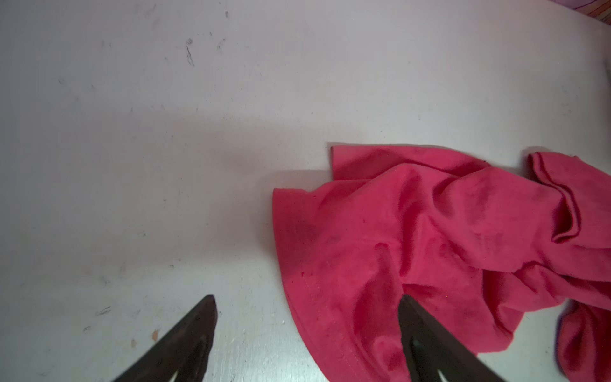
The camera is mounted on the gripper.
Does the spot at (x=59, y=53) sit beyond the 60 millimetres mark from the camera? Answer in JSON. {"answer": true}
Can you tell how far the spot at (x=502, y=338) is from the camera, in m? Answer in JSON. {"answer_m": 0.183}
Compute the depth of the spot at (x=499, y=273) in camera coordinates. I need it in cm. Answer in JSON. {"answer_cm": 20.4}
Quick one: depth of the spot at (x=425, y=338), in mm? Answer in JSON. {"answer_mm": 74}
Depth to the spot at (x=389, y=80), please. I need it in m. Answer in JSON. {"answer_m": 0.232}
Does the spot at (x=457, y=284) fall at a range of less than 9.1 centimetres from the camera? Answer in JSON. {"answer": false}
